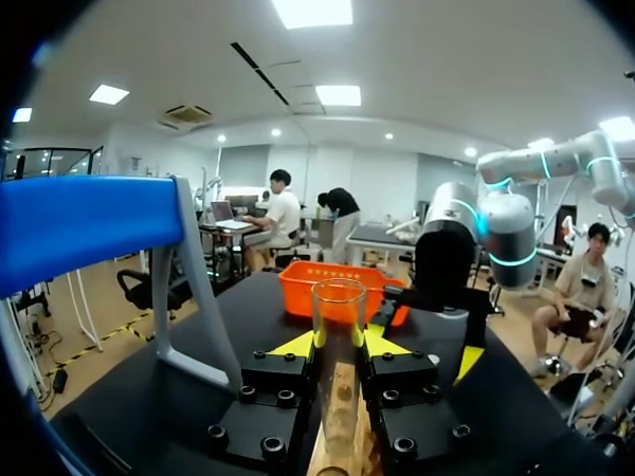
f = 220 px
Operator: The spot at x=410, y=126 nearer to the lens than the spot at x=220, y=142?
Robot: yes
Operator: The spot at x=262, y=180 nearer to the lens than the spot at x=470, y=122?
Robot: no
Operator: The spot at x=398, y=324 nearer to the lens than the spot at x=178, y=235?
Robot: no
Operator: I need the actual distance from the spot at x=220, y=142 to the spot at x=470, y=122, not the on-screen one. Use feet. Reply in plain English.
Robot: Roughly 17.6 ft in a straight line.
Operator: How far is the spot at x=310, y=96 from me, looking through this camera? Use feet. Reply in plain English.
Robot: Estimated at 9.5 ft.
